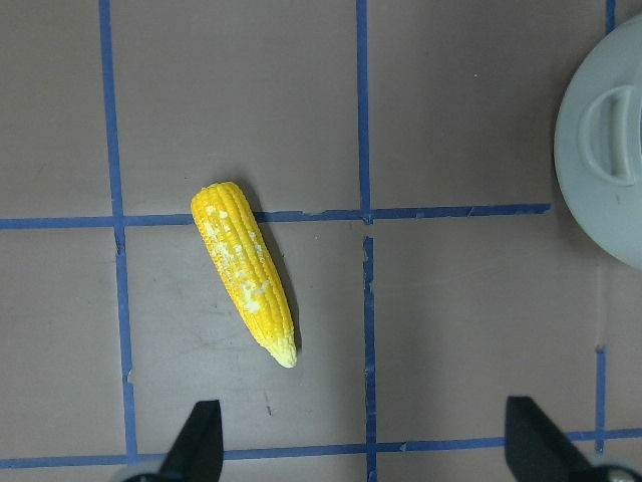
Question: Looking down from my wrist, is the lid located at <598, 153> off to my left?
Answer: no

Question: Along the direction of approach, how far does the lid located at <598, 153> lie ahead of the tips? Answer in centimetres.
Answer: about 21.6 cm

